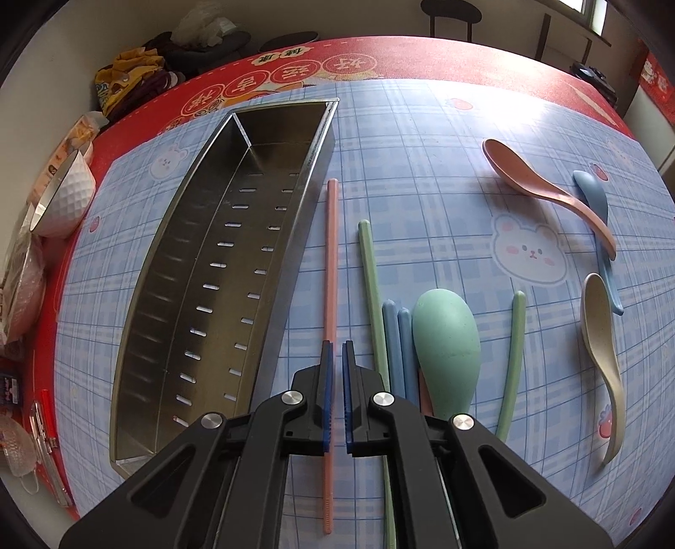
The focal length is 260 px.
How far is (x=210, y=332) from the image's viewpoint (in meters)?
0.150

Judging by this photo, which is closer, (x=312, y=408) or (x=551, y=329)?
(x=312, y=408)

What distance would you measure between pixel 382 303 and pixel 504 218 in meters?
0.108

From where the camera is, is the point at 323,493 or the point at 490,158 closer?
the point at 323,493

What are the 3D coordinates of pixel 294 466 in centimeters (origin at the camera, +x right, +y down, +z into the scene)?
(-2.3, 10.3, 11.6)

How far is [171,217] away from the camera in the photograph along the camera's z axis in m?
0.139

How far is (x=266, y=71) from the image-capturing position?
0.911ft

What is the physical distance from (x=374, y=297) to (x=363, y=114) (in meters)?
0.173

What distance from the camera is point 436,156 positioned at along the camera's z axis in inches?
6.86

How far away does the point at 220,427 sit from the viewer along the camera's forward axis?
63 millimetres

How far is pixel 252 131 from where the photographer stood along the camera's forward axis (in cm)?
19.2

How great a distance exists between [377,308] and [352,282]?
21 mm

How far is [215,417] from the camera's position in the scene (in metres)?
0.066

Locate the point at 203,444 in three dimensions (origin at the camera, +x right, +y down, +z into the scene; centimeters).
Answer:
(-3.6, 4.5, 5.5)

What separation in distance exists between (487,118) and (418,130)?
0.283 feet

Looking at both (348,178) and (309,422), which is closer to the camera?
(309,422)

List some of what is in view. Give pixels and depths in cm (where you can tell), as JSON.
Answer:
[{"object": "green spoon", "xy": [446, 342], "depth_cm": 11.1}, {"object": "white patterned bowl", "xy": [63, 198]}, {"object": "pink chopstick", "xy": [331, 253], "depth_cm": 15.4}, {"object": "steel utensil tray", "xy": [168, 338], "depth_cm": 14.9}]

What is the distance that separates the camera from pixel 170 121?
10.77 inches
